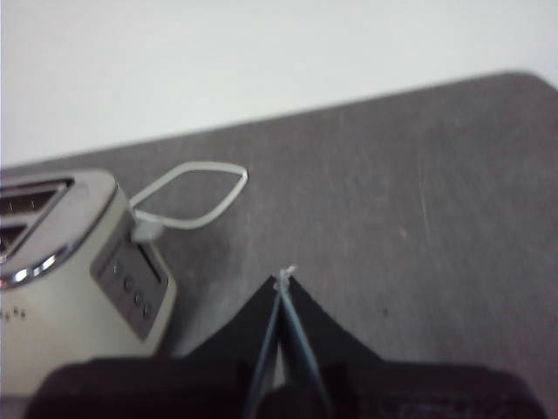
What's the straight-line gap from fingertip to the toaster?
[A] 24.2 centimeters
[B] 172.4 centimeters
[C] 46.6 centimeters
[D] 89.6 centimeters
[A]
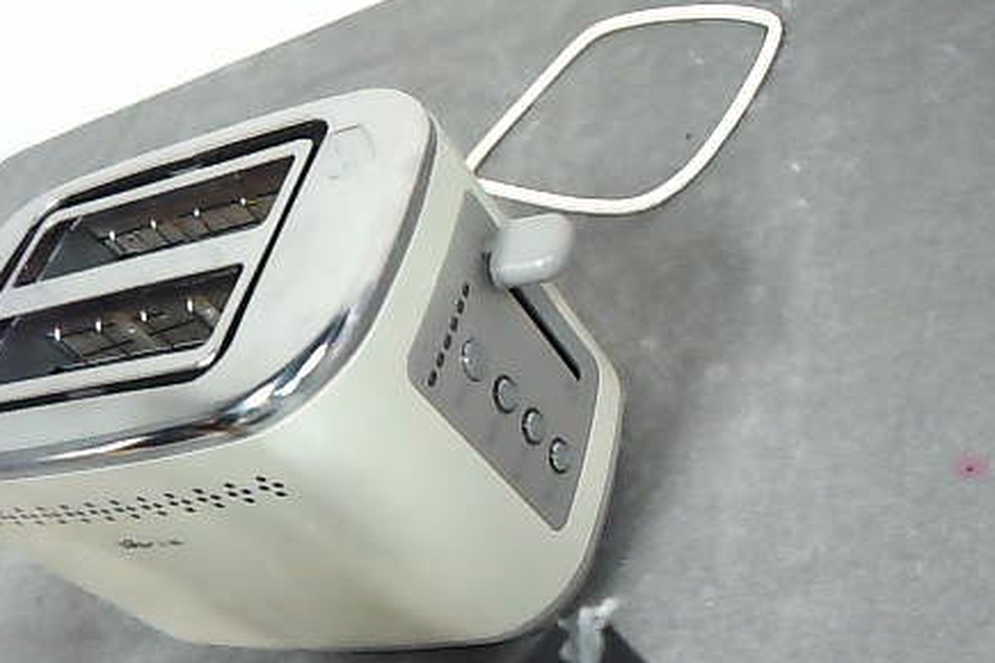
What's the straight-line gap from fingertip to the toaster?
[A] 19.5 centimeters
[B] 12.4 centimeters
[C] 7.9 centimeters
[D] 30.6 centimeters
[A]
